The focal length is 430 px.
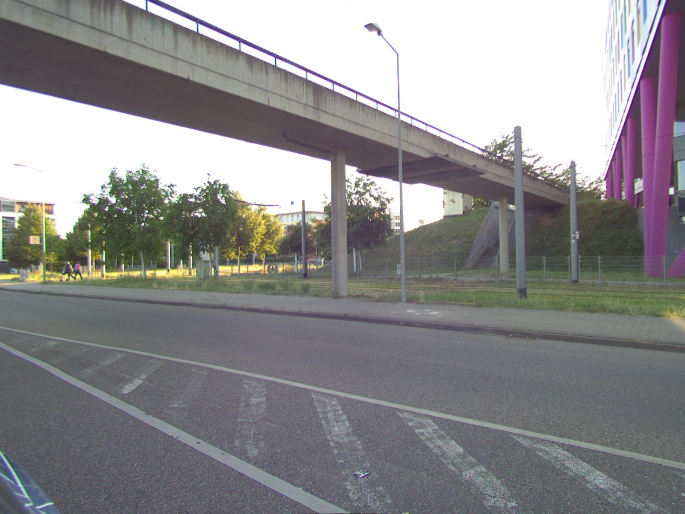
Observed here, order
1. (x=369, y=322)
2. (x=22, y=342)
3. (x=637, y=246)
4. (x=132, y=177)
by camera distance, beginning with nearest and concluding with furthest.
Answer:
(x=22, y=342), (x=369, y=322), (x=132, y=177), (x=637, y=246)

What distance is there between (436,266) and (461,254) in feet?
8.58

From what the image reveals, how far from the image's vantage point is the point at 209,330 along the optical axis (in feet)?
32.8

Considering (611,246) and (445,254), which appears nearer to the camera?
(611,246)

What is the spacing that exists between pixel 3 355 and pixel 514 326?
976 centimetres

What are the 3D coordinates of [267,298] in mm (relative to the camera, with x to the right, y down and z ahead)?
(-3011, 1633, 17333)

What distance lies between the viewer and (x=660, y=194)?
21.9 m

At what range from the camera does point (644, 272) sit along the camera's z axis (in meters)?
27.4

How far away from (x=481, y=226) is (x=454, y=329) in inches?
1330

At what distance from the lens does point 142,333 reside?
940 centimetres

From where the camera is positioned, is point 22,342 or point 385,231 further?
point 385,231

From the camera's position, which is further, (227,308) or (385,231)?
(385,231)

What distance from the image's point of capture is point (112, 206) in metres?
27.6

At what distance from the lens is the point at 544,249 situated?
34.1m

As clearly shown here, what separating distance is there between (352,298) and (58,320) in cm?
918

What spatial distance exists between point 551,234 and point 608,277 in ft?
38.2

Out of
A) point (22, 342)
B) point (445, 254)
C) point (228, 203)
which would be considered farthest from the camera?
point (445, 254)

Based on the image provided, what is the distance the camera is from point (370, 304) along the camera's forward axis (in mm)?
14335

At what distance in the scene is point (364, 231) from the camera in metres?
33.6

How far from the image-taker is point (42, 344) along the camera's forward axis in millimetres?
8094

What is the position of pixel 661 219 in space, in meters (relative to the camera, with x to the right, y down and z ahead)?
(17.00, -1.92, 22.52)

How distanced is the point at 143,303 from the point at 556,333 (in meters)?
15.0

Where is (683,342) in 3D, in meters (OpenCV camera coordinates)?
(5.96, 1.46, 7.39)
